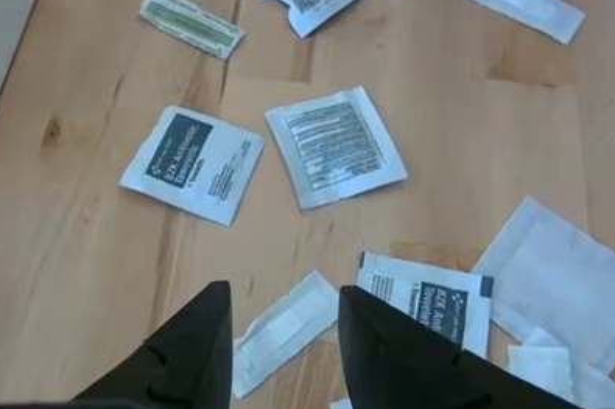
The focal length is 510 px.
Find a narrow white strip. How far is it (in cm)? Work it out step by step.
Location: (281, 332)
Endpoints: (261, 314), (295, 354)
Apparent size = √((295 - 261)² + (354 - 314)²) = 52 px
Actual size ≈ 2.2 cm
Depth = focal length · actual size / apparent size = 510 · 2.2 / 52 = 21.6 cm
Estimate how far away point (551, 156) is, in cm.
23.5
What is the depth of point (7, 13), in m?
0.262
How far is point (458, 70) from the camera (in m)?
0.255
